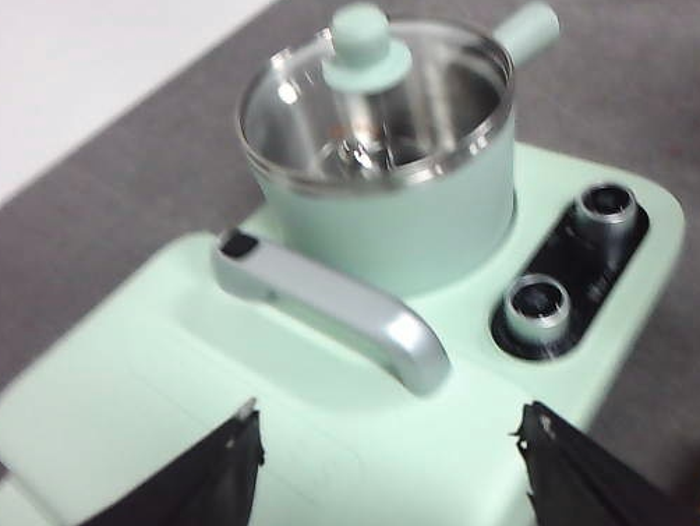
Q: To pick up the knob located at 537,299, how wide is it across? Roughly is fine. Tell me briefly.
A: The real width of the knob located at 537,299 is roughly 3 centimeters.
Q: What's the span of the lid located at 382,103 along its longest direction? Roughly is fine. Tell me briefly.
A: The object referred to as the lid located at 382,103 is roughly 15 centimeters long.
